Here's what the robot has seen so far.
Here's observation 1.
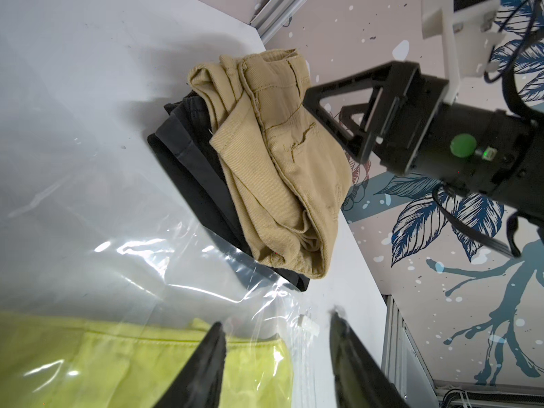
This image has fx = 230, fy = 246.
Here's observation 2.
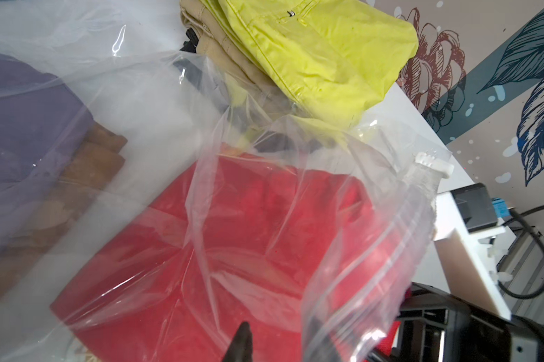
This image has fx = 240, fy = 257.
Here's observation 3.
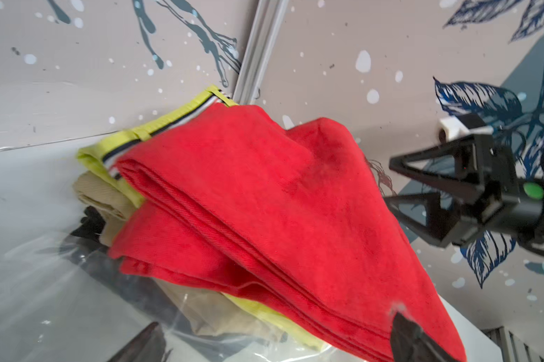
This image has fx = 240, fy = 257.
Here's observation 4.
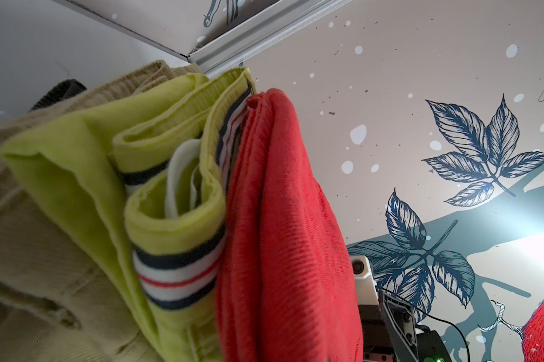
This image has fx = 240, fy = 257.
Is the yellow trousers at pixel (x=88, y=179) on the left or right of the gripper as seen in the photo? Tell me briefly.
Going by the photo, left.
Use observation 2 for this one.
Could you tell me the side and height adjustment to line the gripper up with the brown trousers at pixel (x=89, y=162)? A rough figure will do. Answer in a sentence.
I'd say 21 cm left and 0 cm up.
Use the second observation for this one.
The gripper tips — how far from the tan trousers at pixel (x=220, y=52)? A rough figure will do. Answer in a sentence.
I'd put it at 34 cm.
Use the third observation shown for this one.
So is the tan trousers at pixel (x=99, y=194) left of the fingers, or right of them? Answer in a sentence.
I'm going with left.
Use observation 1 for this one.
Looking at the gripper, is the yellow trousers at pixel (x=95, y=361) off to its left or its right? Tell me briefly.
The yellow trousers at pixel (x=95, y=361)? left.
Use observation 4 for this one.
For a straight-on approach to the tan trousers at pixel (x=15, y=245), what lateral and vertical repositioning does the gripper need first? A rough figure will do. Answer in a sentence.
Move 8 cm left and 5 cm up.
